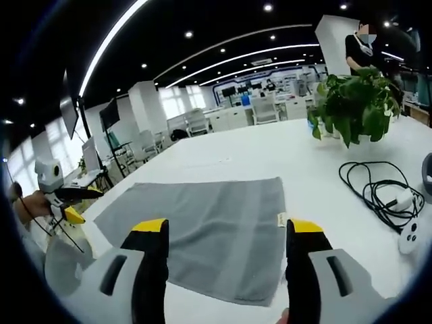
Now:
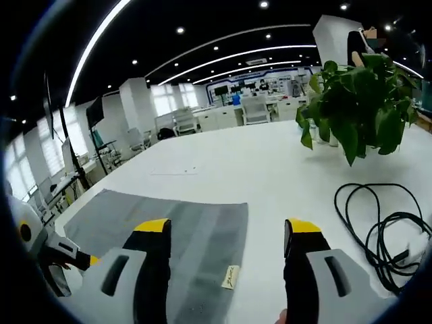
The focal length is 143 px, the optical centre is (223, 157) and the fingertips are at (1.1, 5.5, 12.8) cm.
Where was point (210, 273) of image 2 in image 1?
[267, 220]
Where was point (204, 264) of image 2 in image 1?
[261, 216]
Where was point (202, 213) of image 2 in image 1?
[247, 187]
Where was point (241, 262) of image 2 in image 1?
[285, 210]
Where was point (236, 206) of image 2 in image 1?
[272, 179]
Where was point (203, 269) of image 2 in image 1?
[261, 219]
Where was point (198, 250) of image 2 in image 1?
[254, 209]
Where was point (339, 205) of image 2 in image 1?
[342, 175]
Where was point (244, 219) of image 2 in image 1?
[280, 187]
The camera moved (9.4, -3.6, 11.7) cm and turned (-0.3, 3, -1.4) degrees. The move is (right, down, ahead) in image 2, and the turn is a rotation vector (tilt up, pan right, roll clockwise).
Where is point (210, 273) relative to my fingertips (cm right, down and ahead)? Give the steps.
Match in image 1: (267, 220)
Lens distortion: too large to triangulate
Estimated depth: about 16.1 cm
Right of the camera: about -1.9 cm
Down from the camera: about 17.3 cm
From the fingertips = (right, down, depth) - fingertips = (-1.9, 17.3, 16.1) - (1.1, 5.5, 12.8) = (-3.0, 11.8, 3.3) cm
If I closed now, would that point be between the fingertips? no
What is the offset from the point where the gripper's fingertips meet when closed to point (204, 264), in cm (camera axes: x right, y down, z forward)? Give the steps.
Match in image 1: (261, 216)
Lens distortion: too large to triangulate
Estimated depth: about 17.8 cm
Right of the camera: about -3.0 cm
Down from the camera: about 17.0 cm
From the fingertips = (right, down, depth) - fingertips = (-3.0, 17.0, 17.8) - (1.1, 5.5, 12.8) = (-4.1, 11.5, 5.0) cm
If I closed now, would that point be between the fingertips? no
